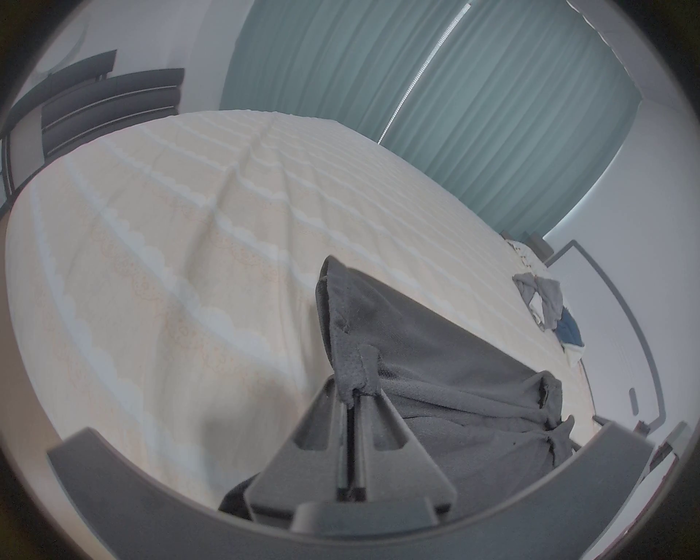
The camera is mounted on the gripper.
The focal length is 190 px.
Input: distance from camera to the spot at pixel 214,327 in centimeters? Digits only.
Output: 10.3
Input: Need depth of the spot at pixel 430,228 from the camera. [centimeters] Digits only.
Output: 38.8
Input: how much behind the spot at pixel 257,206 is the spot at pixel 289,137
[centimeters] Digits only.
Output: 19.9
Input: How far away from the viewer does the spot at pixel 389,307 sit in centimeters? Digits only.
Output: 16.7
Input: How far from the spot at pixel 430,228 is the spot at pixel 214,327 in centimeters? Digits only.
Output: 41.4
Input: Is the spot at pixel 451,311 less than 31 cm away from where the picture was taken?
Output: yes
